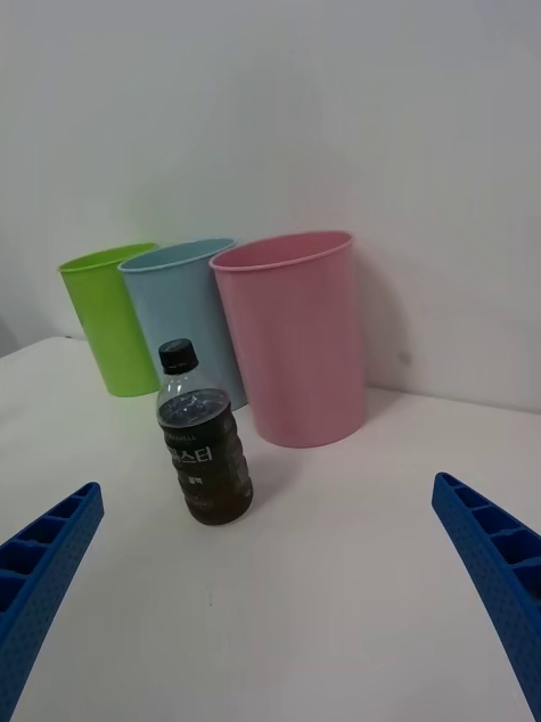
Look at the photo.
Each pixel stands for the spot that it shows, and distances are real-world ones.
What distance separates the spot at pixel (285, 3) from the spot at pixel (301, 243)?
About 254 millimetres.
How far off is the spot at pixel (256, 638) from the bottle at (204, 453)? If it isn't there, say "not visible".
About 150 millimetres.
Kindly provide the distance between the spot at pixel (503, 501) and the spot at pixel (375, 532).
About 120 millimetres.
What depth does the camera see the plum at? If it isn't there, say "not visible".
not visible
